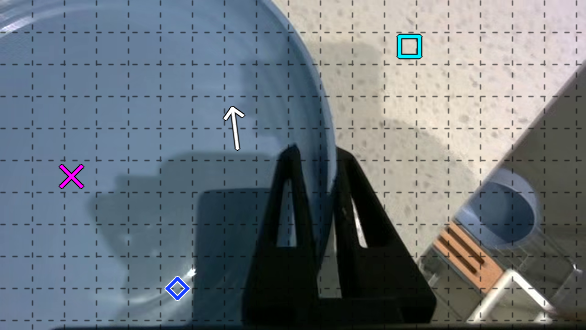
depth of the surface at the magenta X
133 mm
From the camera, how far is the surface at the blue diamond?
128 mm
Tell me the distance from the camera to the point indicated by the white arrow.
141 mm
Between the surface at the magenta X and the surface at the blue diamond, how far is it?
70 mm
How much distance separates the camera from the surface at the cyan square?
146 mm
